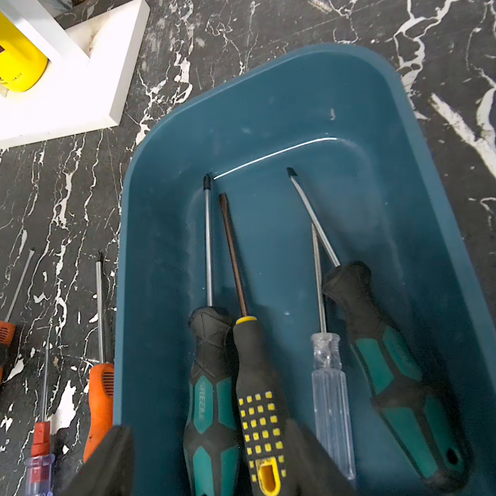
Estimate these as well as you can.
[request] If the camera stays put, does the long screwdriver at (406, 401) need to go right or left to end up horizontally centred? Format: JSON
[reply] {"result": "left"}
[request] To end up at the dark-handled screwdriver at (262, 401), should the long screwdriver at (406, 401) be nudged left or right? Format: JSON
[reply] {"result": "left"}
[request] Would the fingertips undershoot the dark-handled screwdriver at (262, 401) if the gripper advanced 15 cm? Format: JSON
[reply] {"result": false}
